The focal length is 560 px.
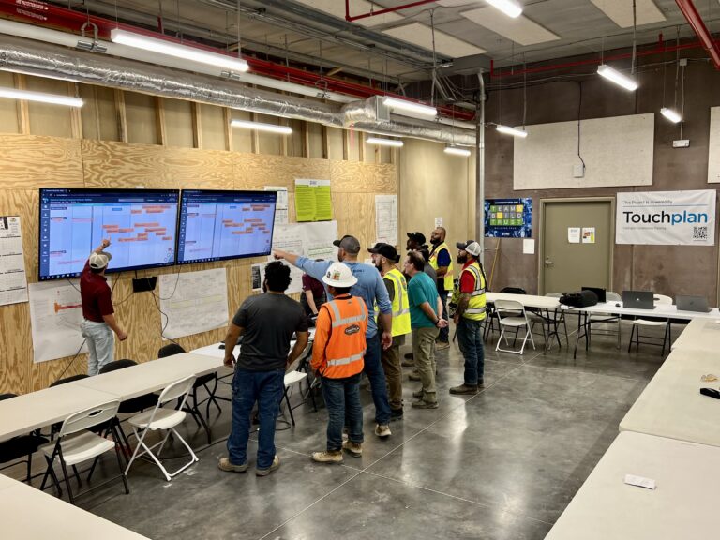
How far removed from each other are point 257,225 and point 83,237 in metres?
2.50

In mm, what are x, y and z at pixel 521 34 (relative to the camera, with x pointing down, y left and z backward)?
(-3376, -2316, -7949)

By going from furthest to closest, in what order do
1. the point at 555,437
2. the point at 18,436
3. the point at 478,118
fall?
1. the point at 478,118
2. the point at 555,437
3. the point at 18,436

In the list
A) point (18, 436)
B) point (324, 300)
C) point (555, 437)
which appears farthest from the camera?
point (324, 300)

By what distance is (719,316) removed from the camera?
6539 mm

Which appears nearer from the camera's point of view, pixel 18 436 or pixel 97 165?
pixel 18 436

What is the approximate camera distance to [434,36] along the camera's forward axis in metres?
7.85

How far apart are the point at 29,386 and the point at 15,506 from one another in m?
3.66

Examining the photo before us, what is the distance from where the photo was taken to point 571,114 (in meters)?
10.1

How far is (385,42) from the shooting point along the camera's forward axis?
26.8 ft

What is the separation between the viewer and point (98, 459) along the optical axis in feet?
15.4

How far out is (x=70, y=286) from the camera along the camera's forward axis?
19.7ft

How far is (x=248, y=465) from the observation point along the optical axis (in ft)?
14.9

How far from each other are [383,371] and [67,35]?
4210 mm

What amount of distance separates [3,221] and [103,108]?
5.77 feet

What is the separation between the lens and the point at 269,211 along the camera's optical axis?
7988 mm

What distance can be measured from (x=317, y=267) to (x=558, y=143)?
23.2 feet

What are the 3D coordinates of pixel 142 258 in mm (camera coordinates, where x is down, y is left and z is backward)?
(-138, 2575, -6559)

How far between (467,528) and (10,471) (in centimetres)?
368

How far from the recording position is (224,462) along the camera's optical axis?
14.6 ft

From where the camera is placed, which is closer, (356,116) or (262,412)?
(262,412)

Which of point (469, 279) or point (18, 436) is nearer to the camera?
point (18, 436)

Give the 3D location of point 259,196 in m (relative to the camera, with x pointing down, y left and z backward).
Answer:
(-1.03, 1.41, -7.75)
